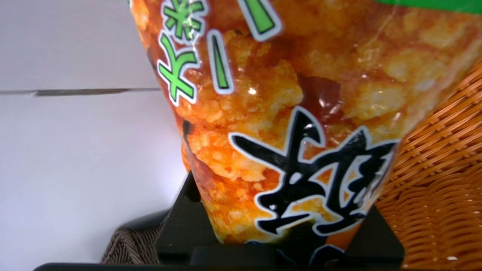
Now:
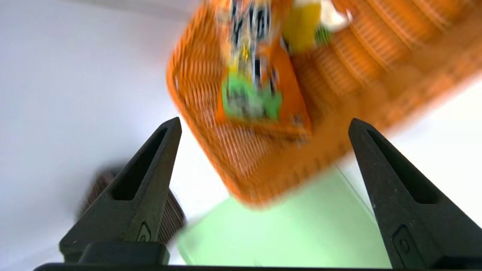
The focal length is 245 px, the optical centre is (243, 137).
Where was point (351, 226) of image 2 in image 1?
out of view
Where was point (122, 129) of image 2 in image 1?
[138, 195]
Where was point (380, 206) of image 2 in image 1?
on the gripper
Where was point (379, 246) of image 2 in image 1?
out of view
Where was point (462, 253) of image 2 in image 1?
on the gripper
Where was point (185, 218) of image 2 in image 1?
out of view
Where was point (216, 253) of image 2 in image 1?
out of view
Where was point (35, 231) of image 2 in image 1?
out of view
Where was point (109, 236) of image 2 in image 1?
on the gripper
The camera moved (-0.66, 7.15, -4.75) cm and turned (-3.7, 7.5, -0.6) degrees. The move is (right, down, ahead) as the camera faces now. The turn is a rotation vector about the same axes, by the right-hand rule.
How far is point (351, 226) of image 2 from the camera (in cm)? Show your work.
Match in image 1: out of view, so can't triangulate
Estimated depth ≈ 28.0 cm
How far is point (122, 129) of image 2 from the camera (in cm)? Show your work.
Match in image 1: (138, 195)
Lens distortion: small
With the camera's turn undone = (138, 195) rotated by (3.7, -7.5, 0.6) degrees = (99, 181)
Disparity in y = 181 − 129 = 52 px
Pixels from centre = 181 − 137 = 44 px
Depth = (focal length × move down − pixels from centre × move ahead) ÷ disparity = (245 × 7.15 − 44 × (-4.75)) ÷ 52 = (1751.75 − (-209)) ÷ 52 = 1960.75 ÷ 52 = 37.7 cm
